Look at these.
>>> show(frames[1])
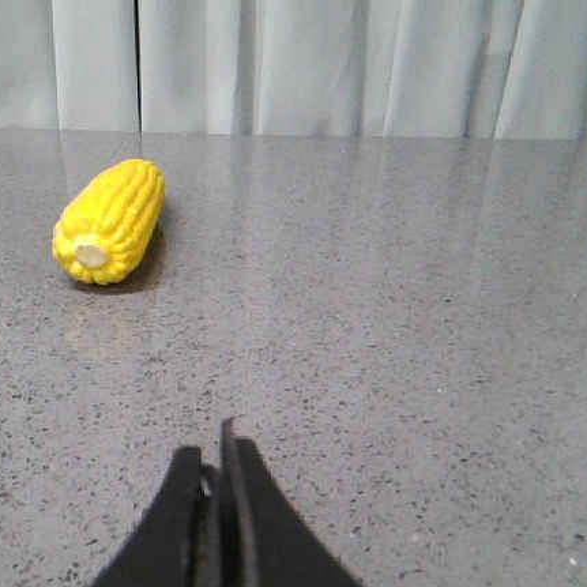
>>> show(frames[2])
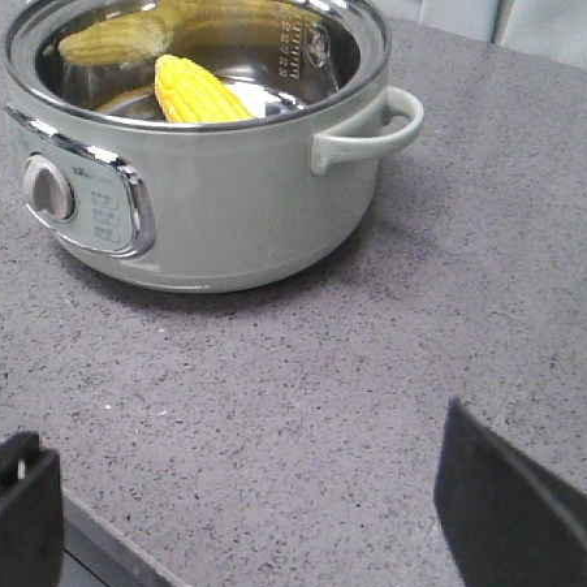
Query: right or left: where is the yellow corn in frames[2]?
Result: left
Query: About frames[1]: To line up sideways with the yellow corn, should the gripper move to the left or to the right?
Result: left
